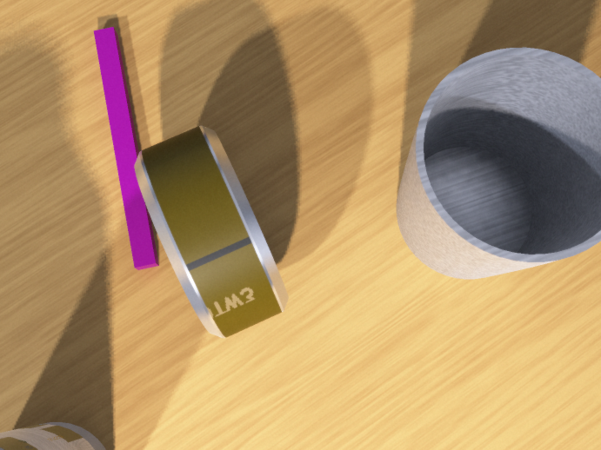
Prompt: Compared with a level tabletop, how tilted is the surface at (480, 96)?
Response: 87 degrees

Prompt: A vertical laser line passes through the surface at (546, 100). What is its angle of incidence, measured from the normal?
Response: 87 degrees

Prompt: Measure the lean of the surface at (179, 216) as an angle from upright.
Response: 89 degrees

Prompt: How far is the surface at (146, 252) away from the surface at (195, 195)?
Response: 8.4 centimetres

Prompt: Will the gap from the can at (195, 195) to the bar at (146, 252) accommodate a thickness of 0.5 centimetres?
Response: Yes

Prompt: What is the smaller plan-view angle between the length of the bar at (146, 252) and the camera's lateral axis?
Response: 78 degrees

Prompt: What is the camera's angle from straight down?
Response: 11 degrees

